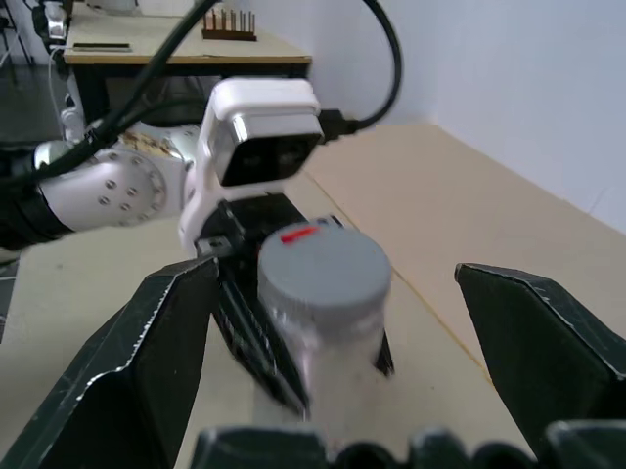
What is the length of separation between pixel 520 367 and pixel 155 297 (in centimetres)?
7.2

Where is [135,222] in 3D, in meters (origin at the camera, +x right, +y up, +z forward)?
(-0.115, 0.007, 0.256)

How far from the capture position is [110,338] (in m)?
0.062

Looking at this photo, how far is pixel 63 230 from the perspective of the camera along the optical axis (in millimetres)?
243

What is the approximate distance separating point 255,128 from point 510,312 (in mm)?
113

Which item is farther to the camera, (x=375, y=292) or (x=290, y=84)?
(x=290, y=84)

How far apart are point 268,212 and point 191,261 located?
98mm

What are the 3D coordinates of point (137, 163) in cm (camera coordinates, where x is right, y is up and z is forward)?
(-10.2, 4.2, 23.0)

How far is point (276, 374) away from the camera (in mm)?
130

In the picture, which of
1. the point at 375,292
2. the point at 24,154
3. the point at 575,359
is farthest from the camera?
the point at 24,154

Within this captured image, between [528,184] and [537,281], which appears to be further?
[528,184]

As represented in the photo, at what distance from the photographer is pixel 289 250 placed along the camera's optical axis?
14.1cm

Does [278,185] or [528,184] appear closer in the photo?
[278,185]

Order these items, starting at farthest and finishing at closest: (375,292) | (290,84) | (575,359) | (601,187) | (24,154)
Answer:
(601,187) → (24,154) → (290,84) → (375,292) → (575,359)

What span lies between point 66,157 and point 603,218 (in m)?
0.690

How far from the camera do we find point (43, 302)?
0.350 metres

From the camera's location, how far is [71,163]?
207 mm

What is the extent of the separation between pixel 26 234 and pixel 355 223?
36.2 cm

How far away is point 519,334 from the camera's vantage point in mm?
77

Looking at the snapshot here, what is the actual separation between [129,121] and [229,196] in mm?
64

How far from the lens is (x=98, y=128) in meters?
0.198

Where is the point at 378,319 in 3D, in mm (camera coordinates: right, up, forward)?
(24, -29, 130)

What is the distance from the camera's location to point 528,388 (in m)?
0.074
